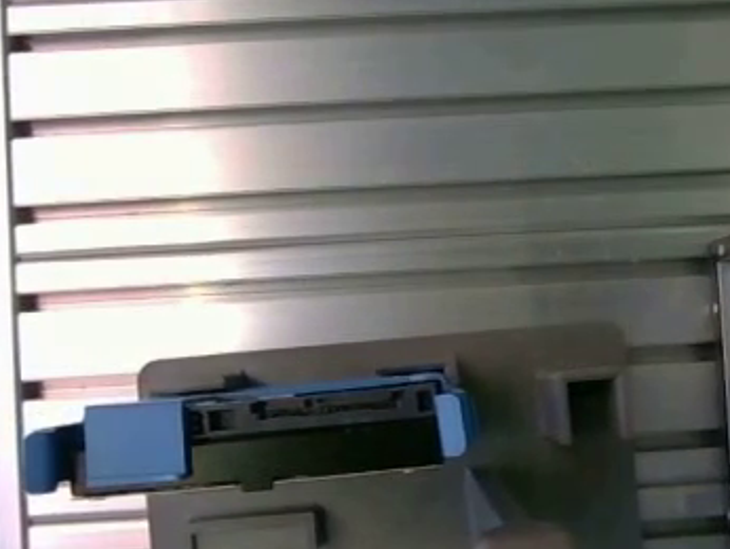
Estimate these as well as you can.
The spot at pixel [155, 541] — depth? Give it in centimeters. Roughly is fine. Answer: around 37 cm
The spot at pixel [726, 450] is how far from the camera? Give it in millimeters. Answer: around 367 mm
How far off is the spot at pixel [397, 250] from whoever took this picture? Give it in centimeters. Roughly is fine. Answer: around 38 cm
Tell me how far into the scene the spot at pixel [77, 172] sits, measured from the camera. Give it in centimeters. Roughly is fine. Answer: around 39 cm
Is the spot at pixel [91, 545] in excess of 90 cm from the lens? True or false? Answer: false
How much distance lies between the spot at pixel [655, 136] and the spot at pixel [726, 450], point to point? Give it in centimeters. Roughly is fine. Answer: around 15 cm
